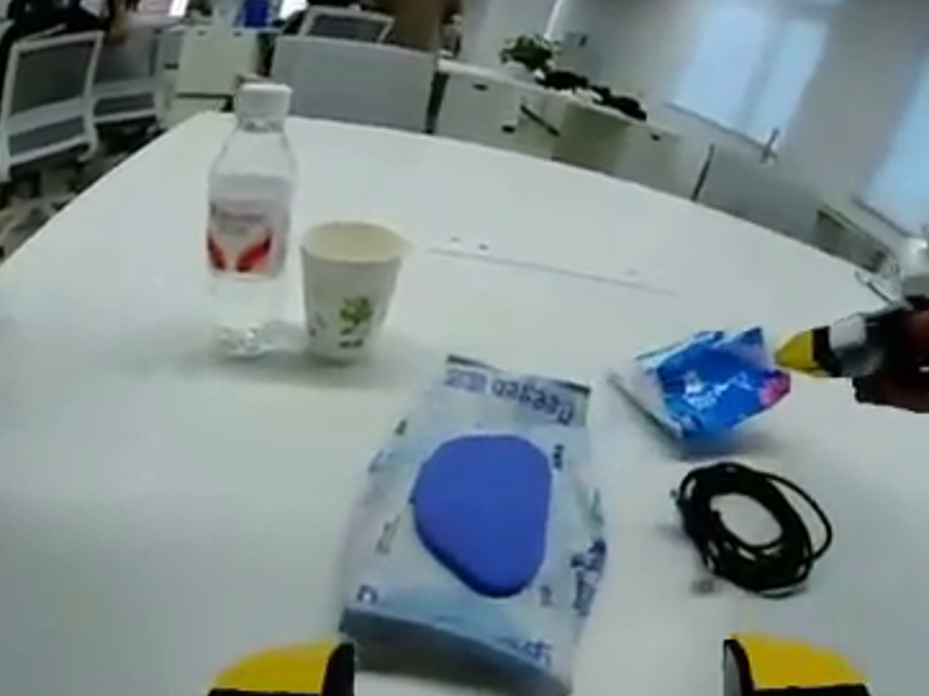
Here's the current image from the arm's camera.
Prompt: For my lab report, what is the width of the small blue packet at (709, 381)? Use inches. Reply in plain English.
Response: I'd say 3.1in.

Prompt: Please compare the paper cup at (352, 286) and the small blue packet at (709, 381) and say which is nearer to the camera. Reply in plain English.
Response: Closer: the paper cup

Prompt: how far between the small blue packet at (709, 381) and the round white table at (165, 568)
Use inches. Reply in plain English.
Response: Just about 15.3in.

Prompt: Between the thin pen-like strip at (550, 265) and the large blue-and-white pouch at (481, 525), which is further from where the shot was taken? Reply in plain English.
Response: The thin pen-like strip is the more distant one.

